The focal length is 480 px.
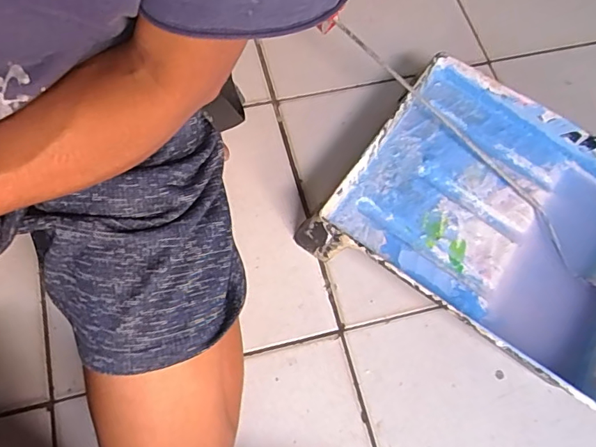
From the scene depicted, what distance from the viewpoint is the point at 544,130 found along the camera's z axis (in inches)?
23.98

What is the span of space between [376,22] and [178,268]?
0.510 meters

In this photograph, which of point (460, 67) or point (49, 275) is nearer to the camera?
point (49, 275)

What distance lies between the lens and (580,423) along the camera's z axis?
0.527 meters

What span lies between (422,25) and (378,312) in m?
0.424

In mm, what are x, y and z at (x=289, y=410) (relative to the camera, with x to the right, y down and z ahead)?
(-10, 201, 513)

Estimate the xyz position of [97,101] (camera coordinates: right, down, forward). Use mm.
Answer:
(-121, -73, 283)

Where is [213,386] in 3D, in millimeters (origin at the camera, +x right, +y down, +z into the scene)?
(-74, 141, 408)

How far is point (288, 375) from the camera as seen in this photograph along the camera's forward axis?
1.733 ft

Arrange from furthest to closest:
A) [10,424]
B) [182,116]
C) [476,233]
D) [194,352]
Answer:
[476,233], [10,424], [194,352], [182,116]

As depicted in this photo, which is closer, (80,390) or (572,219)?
(80,390)

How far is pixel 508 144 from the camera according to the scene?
0.617 m

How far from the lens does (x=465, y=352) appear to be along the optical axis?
21.81 inches

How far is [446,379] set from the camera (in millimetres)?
542

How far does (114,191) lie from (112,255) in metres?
0.049

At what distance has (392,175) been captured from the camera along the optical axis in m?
0.583

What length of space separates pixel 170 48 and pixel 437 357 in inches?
17.42

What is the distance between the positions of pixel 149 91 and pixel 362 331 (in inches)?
14.72

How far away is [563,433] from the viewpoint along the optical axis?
527 millimetres

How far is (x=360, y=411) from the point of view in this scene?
1.709 feet

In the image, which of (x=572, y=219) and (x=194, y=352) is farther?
(x=572, y=219)

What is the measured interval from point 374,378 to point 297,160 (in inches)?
11.11

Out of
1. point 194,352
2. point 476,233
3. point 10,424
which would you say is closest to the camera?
point 194,352
